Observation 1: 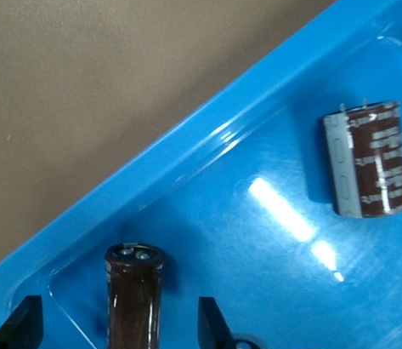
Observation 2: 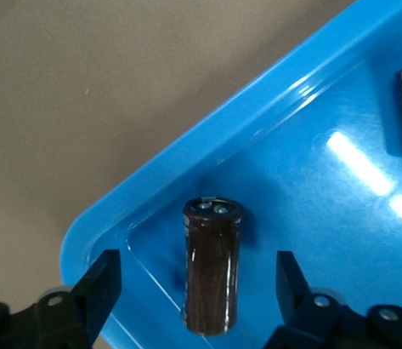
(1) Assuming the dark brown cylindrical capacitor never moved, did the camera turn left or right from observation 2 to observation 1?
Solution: right
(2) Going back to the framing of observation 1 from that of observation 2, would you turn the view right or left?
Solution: right
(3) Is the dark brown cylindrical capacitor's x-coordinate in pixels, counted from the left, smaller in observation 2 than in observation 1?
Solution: no
